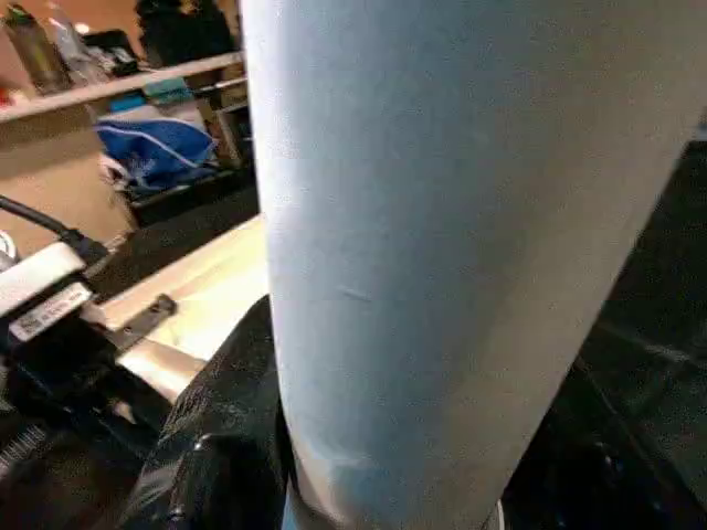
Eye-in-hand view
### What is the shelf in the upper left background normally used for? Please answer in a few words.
Storing items

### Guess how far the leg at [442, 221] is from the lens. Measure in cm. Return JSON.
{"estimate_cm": 4.5}

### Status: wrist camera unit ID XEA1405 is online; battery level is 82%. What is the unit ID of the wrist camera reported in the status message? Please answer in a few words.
XEA1405

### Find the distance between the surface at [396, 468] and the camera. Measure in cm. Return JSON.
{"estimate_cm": 6.6}

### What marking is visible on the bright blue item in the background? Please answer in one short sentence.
It has a white line running across it.

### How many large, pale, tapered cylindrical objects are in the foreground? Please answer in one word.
One

